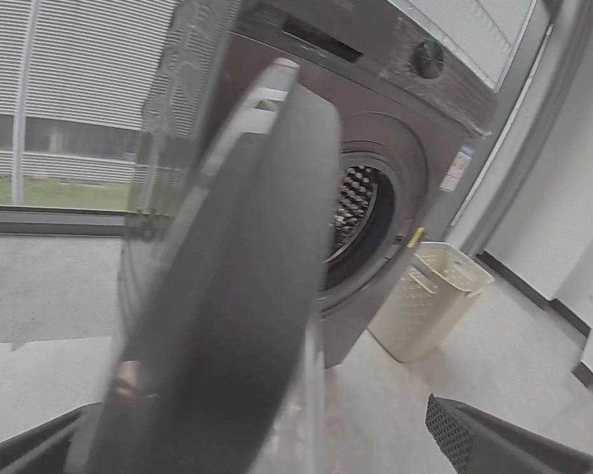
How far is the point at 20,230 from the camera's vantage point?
0.861 m

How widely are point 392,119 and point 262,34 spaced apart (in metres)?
0.255

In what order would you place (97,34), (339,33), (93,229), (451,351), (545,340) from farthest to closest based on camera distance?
(545,340) > (451,351) > (93,229) > (97,34) > (339,33)

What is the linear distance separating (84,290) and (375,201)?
80.4 cm

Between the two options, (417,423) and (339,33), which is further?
(417,423)

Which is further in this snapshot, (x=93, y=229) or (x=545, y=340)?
(x=545, y=340)

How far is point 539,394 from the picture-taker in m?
1.243

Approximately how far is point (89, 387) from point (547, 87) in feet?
8.889

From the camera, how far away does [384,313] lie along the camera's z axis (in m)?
1.138

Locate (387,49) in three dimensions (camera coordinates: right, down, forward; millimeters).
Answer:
(125, -251, 404)

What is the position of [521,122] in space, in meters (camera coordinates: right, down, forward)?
(1.508, -0.757, 1.916)

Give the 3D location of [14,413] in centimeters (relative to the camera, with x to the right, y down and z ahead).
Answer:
(-54.5, 35.1, 46.2)

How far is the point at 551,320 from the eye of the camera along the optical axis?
2133 millimetres

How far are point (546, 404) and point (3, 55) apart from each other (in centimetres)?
238.3

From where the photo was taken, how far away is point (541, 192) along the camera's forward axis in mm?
2223

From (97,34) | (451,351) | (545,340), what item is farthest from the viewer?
(545,340)

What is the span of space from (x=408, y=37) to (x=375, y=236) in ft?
1.319

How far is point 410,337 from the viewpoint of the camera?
1.059 meters

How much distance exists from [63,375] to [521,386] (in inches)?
66.83

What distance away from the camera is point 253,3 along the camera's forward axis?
295mm

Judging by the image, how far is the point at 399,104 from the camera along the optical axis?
1.572 ft

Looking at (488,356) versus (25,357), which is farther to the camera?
(488,356)

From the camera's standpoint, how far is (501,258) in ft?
8.196
